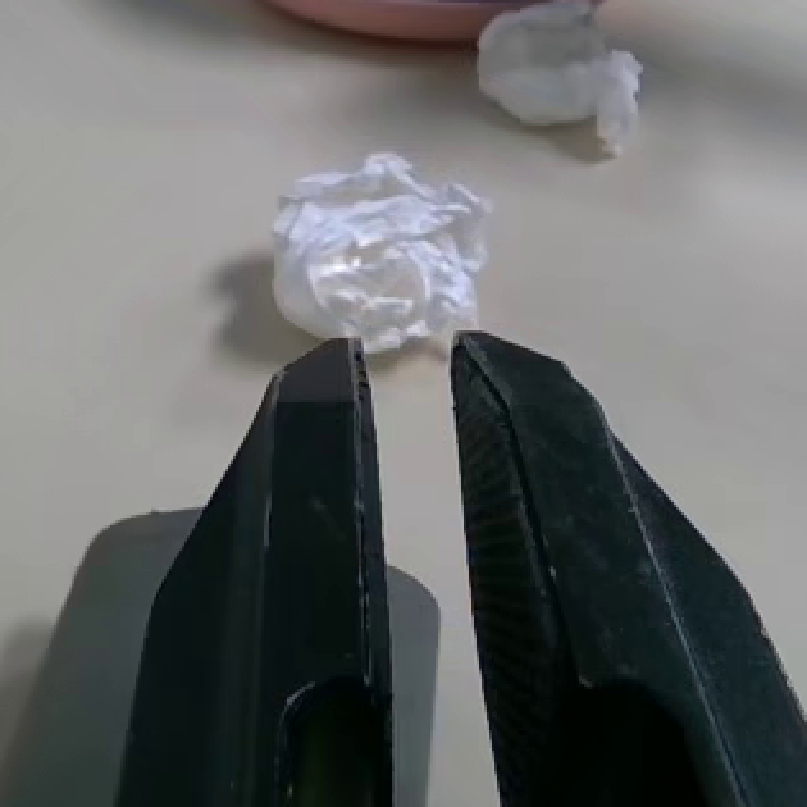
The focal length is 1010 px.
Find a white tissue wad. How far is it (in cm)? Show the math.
Pixel: (380, 252)
Edges: (276, 242), (485, 262)
Span in pixels = √((485 - 276)² + (262 - 242)²) = 210 px
Real span ≈ 5.5 cm
Depth = focal length · real span / span in pixels = 1010 · 5.5 / 210 = 26.5 cm
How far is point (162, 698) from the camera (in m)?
0.06
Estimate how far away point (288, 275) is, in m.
0.25
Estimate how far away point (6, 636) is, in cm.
18.6
